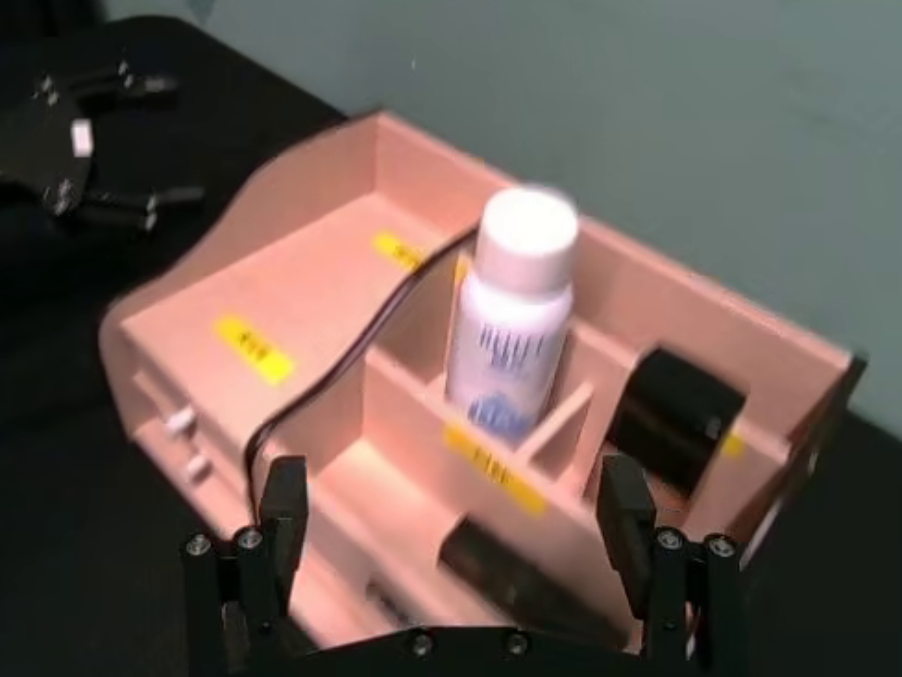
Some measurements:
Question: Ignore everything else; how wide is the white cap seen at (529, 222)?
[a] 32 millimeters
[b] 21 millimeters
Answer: a

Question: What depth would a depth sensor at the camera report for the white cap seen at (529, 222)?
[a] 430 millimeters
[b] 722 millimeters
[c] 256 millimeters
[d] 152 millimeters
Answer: c

